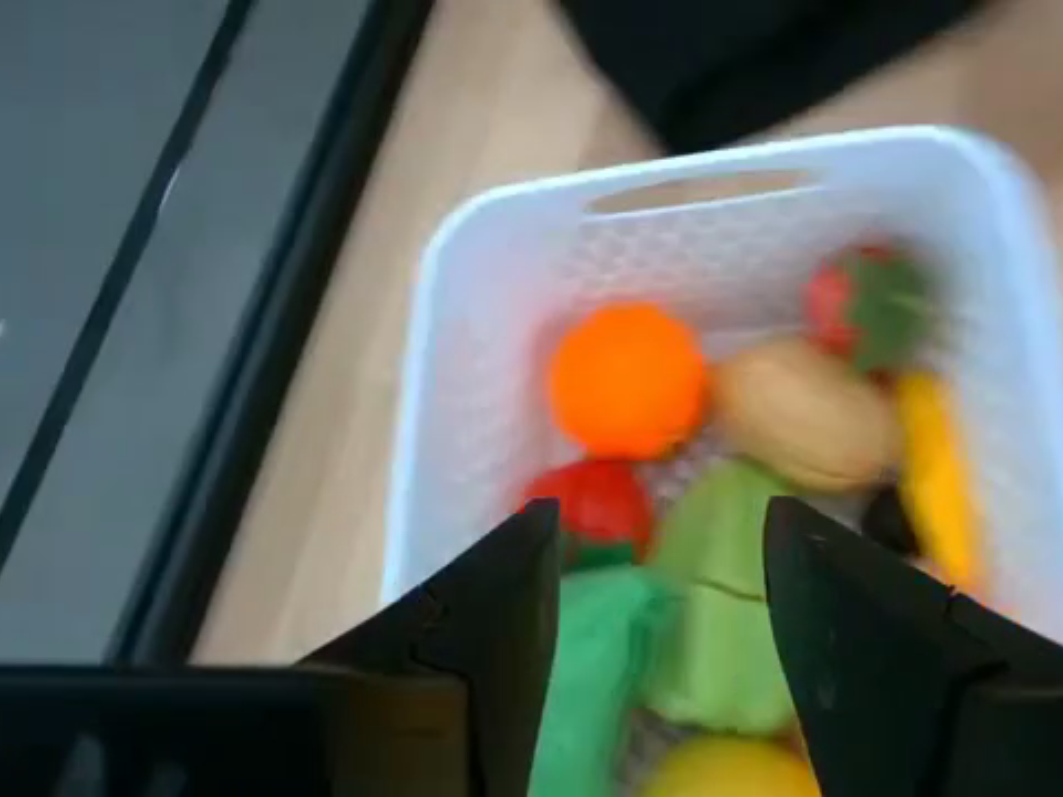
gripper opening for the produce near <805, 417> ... 0.035 m.
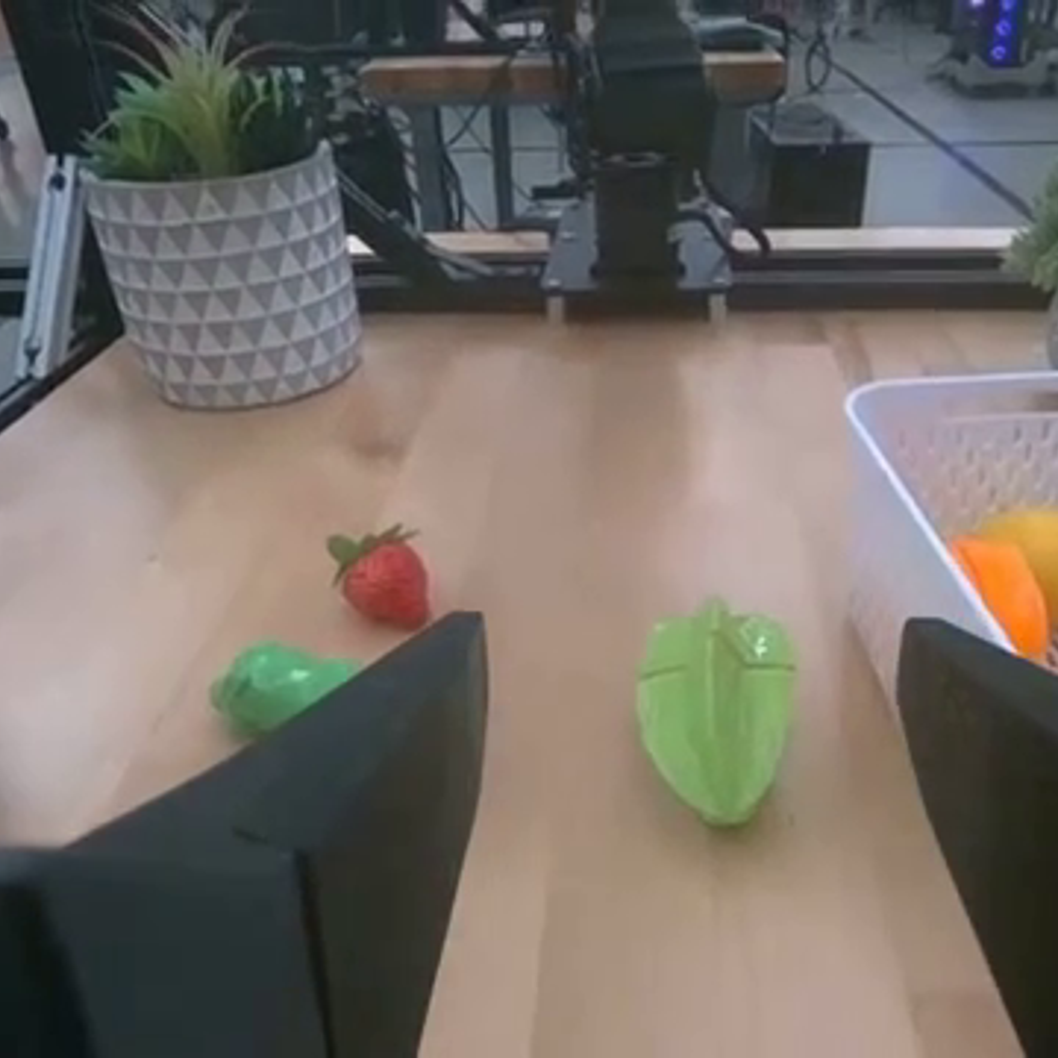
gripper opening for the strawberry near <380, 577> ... 0.031 m.
